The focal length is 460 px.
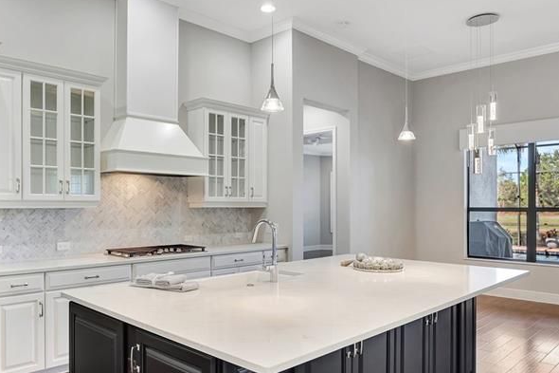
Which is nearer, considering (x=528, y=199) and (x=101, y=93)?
(x=101, y=93)

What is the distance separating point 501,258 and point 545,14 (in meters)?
3.32

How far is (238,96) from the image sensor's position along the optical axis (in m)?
5.62

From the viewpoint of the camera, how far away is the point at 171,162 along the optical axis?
4.36 metres

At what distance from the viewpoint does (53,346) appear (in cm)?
339

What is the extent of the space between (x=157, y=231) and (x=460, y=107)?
5.00 m

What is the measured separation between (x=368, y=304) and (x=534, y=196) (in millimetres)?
5419

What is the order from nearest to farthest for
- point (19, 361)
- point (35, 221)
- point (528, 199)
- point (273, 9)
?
point (19, 361) → point (35, 221) → point (273, 9) → point (528, 199)

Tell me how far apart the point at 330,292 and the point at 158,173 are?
237 cm

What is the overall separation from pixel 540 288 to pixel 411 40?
373cm

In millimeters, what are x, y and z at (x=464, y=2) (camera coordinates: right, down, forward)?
(1862, -1855, 4973)

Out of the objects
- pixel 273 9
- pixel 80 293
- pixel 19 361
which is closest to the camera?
pixel 80 293

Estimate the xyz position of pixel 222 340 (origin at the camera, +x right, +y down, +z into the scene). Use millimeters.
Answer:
(-208, 550, 1620)

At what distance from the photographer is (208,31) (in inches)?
210

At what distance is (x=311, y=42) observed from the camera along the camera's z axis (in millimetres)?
5619

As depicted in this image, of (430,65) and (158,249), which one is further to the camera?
(430,65)

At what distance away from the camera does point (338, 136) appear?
648cm

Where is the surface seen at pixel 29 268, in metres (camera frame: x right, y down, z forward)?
(-1.85, 0.60, 3.27)

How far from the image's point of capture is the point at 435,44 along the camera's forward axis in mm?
6287

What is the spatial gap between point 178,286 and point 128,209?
7.49ft

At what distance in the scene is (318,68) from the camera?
5705mm

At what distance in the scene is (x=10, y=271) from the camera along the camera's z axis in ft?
10.3

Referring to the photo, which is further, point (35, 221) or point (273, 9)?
point (273, 9)
